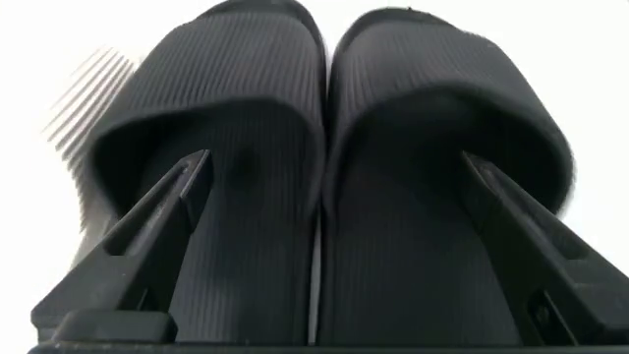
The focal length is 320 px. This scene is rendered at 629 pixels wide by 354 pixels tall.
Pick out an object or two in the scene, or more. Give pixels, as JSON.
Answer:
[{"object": "black slippers", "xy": [413, 128]}]

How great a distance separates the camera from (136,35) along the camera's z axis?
0.242 meters

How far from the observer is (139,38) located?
24.1 cm
